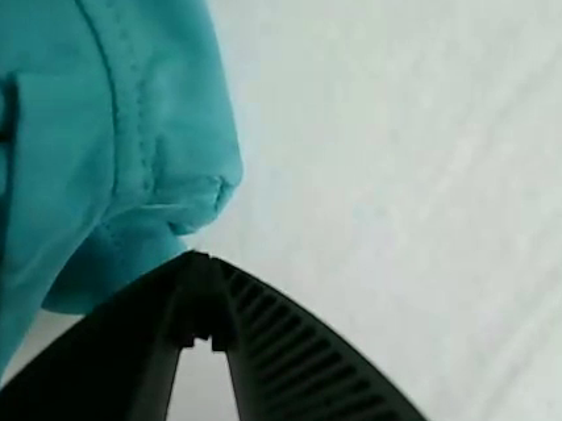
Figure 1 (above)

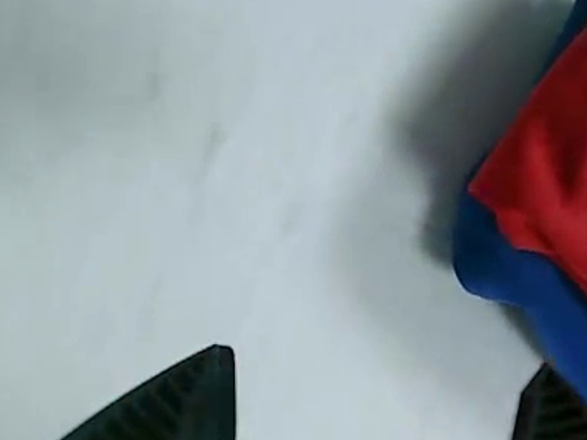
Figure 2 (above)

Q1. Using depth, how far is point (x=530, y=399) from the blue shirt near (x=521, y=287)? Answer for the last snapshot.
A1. 12 centimeters

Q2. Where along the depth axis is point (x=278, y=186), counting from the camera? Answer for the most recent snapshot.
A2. 25 centimeters

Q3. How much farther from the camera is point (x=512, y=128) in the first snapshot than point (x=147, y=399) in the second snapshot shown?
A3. 2 centimeters

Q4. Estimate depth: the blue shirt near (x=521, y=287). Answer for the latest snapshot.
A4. 23 centimeters

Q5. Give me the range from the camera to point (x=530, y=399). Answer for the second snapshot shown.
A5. 11 centimeters

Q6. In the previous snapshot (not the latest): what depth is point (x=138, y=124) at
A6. 11 centimeters

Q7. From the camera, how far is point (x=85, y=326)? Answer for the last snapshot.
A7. 24 centimeters

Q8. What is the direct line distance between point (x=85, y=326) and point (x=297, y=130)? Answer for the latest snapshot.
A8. 10 centimeters

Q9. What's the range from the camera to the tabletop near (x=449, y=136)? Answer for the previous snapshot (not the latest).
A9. 14 centimeters

